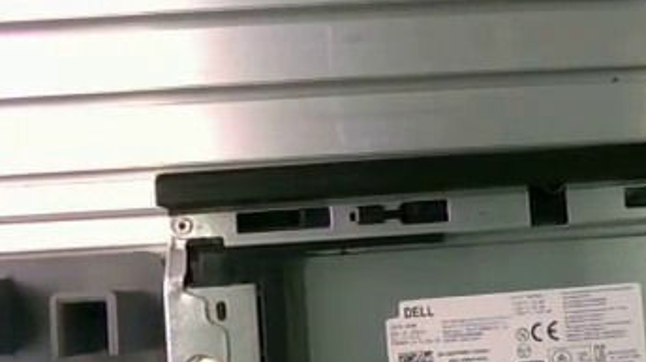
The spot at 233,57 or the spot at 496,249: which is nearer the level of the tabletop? the spot at 233,57
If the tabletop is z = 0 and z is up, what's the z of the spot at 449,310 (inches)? 6.1 in
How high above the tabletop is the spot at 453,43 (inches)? 0.0 in
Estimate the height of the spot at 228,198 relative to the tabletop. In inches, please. 6.6 in
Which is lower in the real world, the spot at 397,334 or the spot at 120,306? the spot at 120,306
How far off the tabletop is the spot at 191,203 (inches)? 6.6 in
